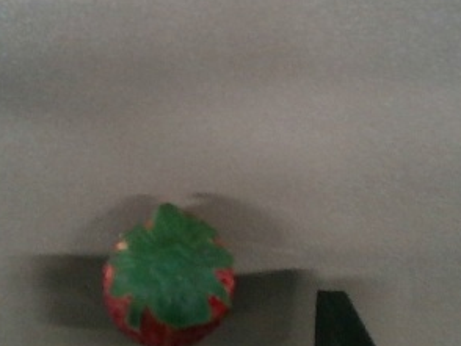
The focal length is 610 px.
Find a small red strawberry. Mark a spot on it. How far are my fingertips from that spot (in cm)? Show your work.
Where the fingertips would meet: at (150, 328), depth ≈ 16.4 cm
Small red strawberry: at (168, 271), depth ≈ 13.4 cm
Forward = object depth - fingertip depth = 13.4 - 16.4 = -3.0 cm
Right of the fingertips ≈ 0.6 cm
Down from the fingertips ≈ -2.4 cm
Distance = √(forward² + right² + down²) = √((-3.0)² + 0.6² + (-2.4)²) = 3.9 cm
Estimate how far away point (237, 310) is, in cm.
16.1
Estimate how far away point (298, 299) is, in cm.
15.9
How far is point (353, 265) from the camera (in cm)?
15.6
